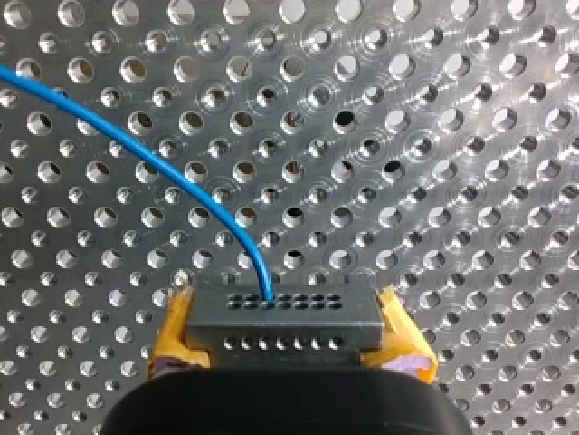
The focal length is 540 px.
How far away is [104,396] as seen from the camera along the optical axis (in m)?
0.269

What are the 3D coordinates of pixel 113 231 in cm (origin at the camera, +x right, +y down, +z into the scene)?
(-7.6, 0.6, 23.3)

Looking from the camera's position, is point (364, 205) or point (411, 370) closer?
point (411, 370)

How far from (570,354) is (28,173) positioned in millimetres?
253

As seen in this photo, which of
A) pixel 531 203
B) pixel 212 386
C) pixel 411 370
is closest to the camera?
pixel 212 386

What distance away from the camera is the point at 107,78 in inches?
8.17

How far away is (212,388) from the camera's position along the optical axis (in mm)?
79

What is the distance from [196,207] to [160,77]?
0.178 ft

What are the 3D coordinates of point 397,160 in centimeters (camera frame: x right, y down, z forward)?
(4.3, -2.3, 21.9)

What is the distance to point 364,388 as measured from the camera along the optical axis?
79mm

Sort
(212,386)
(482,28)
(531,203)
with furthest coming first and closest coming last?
1. (531,203)
2. (482,28)
3. (212,386)

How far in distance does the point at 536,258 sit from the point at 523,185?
1.38 inches

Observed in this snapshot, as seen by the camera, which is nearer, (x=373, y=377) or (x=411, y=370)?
(x=373, y=377)

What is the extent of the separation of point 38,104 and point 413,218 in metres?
0.156

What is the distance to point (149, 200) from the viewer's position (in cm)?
22.7

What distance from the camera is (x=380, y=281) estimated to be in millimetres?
241

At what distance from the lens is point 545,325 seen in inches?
9.78

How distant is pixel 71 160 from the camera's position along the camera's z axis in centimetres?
22.0

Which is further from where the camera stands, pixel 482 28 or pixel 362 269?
pixel 362 269

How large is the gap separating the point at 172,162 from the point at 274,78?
0.173 feet

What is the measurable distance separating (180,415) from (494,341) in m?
0.210

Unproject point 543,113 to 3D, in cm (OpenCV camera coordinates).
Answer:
(9.6, -3.9, 21.0)

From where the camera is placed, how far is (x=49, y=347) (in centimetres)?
25.8
